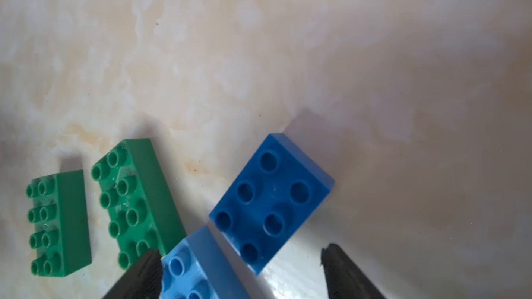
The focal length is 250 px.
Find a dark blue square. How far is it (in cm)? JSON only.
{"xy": [269, 202], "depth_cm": 10.6}
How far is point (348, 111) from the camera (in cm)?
11.4
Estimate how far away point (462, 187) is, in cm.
9.6
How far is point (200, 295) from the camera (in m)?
0.116
